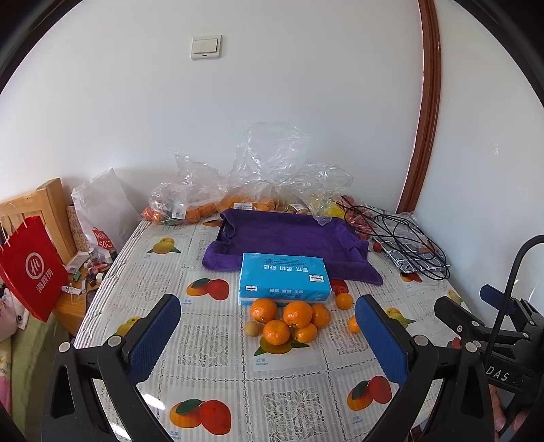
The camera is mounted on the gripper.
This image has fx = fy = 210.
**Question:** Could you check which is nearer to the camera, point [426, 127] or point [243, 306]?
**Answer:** point [243, 306]

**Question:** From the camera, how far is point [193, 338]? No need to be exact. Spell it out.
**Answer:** eleven inches

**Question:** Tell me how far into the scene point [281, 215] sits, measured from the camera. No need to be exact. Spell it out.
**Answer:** twenty-three inches

